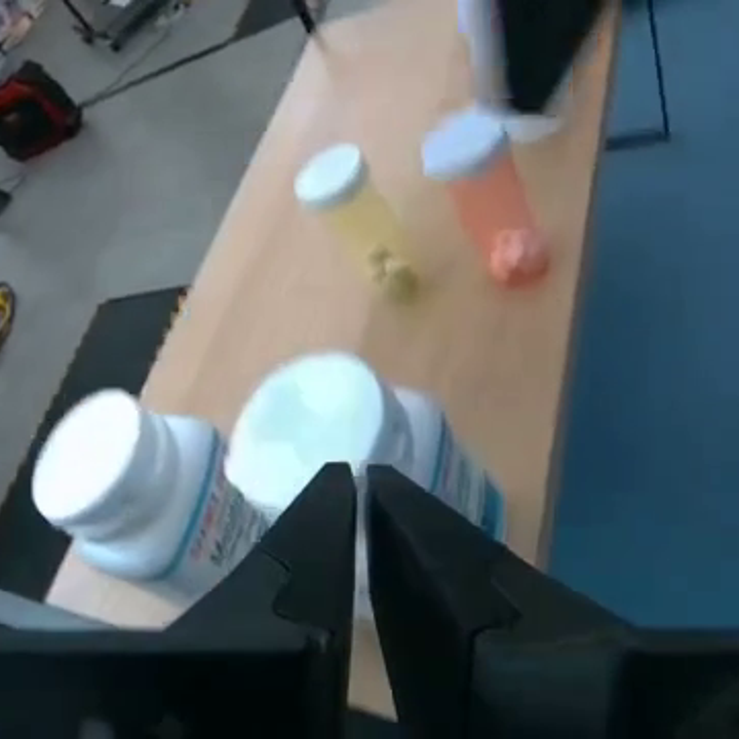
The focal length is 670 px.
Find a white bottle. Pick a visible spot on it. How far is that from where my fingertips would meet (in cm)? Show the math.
Where the fingertips would meet: at (361, 492), depth: about 11.0 cm
White bottle: at (136, 493), depth: about 17.0 cm
Ahead = object depth - fingertip depth = 17.0 - 11.0 = 6.0 cm
Right of the fingertips: about -5.2 cm
Down from the fingertips: about 1.1 cm
Distance = sqrt(ahead^2 + right^2 + down^2) = sqrt(6.0^2 + (-5.2)^2 + 1.1^2) = 8.0 cm
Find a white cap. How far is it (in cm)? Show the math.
Pixel: (331, 175)
Edges: (304, 204), (358, 150)
Apparent span = sqrt((358 - 304)^2 + (204 - 150)^2) = 76 px
Real span: about 2.6 cm
Depth = focal length * real span / apparent span = 670 * 2.6 / 76 = 22.9 cm
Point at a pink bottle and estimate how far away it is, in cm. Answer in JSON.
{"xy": [464, 150], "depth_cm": 20.2}
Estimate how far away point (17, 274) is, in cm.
280.0
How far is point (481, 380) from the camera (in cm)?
22.7
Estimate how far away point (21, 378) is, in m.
2.32
